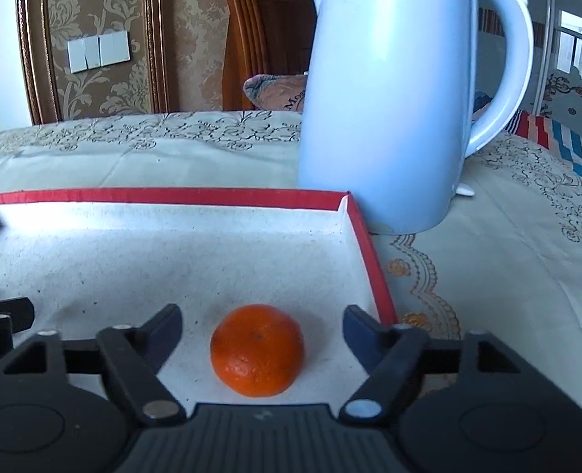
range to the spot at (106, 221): 9.4 inches
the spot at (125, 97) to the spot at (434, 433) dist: 40.2 inches
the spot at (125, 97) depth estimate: 33.0 inches
